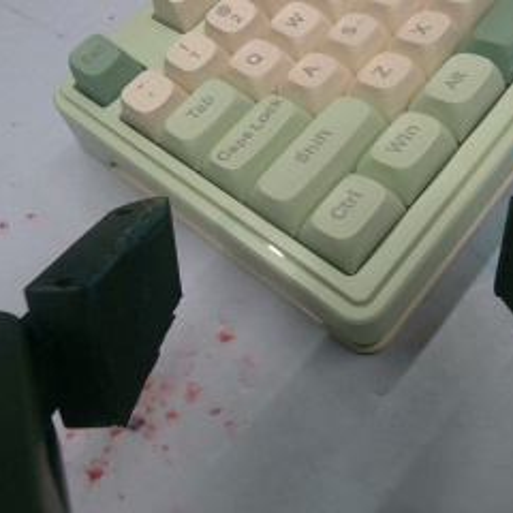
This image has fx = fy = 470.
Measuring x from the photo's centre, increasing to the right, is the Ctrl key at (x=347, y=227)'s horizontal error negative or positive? positive
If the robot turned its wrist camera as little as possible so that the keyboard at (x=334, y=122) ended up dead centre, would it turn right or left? right
